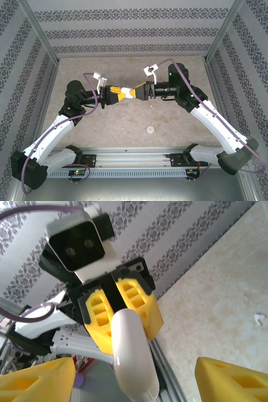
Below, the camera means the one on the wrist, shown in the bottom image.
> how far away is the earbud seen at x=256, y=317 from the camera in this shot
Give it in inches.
The depth is 16.2 inches.
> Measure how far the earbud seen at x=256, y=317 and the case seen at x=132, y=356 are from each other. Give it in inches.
Around 17.6 inches, point to point.
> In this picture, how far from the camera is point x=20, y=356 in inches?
Close to 18.2 inches.
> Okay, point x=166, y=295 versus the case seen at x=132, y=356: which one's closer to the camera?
Pretty sure it's the case seen at x=132, y=356.
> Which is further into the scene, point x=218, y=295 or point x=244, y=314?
Point x=218, y=295 lies farther out.
